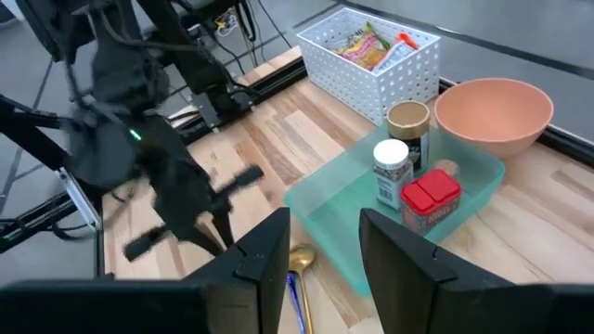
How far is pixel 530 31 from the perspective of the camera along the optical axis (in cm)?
210.7

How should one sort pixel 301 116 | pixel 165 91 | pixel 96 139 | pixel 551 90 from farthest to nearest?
pixel 551 90, pixel 301 116, pixel 165 91, pixel 96 139

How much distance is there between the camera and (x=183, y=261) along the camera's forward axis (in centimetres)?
51.8

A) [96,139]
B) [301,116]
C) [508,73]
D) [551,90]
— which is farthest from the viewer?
[508,73]

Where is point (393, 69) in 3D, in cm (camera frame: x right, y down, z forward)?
(15.9, -16.8, 50.6)

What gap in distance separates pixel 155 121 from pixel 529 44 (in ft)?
8.27

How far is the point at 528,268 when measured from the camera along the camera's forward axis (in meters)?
0.36

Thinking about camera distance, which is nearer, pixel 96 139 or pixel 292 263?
pixel 96 139

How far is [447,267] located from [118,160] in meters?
0.29

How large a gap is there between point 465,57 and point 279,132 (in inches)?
79.46

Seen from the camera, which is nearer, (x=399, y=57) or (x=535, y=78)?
(x=399, y=57)

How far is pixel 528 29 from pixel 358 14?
218.2 centimetres

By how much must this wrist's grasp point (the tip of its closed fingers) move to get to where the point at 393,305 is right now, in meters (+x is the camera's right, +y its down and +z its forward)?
(0.014, 0.017, -0.032)

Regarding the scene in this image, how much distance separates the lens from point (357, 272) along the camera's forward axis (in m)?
0.42

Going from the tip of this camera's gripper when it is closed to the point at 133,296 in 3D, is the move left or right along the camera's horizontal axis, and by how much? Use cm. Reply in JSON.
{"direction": "left", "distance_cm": 3.0}

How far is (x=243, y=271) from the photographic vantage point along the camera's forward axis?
6.2cm

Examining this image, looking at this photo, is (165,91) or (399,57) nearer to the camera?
(165,91)

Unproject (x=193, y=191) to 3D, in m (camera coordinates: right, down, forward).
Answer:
(-0.110, 0.024, 0.318)

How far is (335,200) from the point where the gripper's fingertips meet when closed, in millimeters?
405

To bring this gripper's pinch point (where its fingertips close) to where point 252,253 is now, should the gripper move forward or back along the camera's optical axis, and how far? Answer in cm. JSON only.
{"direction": "back", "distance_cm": 3.9}

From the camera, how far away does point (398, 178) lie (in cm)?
40.5

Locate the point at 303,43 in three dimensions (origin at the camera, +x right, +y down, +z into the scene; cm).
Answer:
(1.3, -28.4, 68.0)

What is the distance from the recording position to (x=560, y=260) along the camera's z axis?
0.36 metres

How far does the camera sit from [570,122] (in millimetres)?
1528

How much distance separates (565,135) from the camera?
1.483ft

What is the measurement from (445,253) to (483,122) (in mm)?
518

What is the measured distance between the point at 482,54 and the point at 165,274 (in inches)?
94.16
